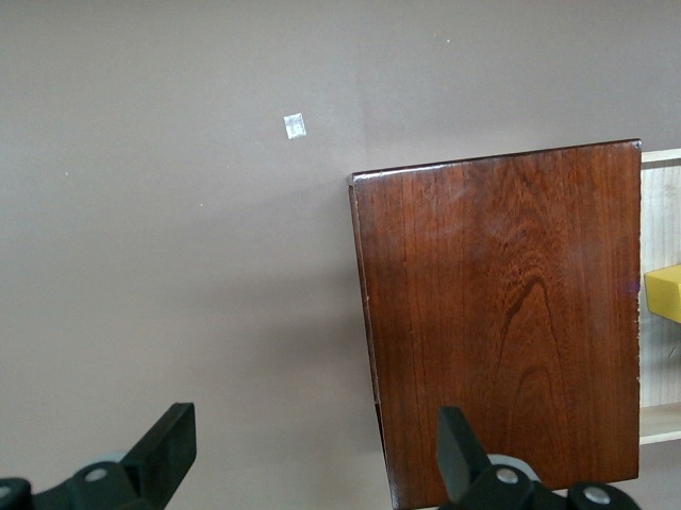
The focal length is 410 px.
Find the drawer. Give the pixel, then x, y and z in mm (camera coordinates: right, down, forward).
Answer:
(659, 211), at (359, -54, 465)

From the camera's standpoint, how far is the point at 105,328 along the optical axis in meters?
0.584

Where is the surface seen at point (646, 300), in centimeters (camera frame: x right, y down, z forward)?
(36.0, 4.8, 48.7)

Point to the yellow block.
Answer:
(666, 293)

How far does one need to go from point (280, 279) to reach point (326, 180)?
0.152m

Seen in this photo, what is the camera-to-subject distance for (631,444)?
0.413 m

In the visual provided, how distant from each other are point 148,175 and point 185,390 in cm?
31.1

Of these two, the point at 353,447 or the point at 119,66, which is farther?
the point at 353,447

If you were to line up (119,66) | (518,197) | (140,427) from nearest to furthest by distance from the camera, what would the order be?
1. (518,197)
2. (119,66)
3. (140,427)

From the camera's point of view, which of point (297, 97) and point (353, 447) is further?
point (353, 447)

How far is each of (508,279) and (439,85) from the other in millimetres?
299

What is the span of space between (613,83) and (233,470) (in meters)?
0.777

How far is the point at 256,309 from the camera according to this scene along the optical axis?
1.923ft

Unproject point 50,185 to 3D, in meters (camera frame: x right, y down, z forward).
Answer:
(-0.392, -0.099, 0.546)

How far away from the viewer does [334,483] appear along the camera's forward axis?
640mm

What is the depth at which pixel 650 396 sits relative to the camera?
0.507 m

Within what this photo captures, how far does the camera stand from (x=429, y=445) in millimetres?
404

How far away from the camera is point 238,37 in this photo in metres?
0.521

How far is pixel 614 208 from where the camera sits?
0.368 metres

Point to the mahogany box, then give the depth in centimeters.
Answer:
[504,318], 38.3 centimeters
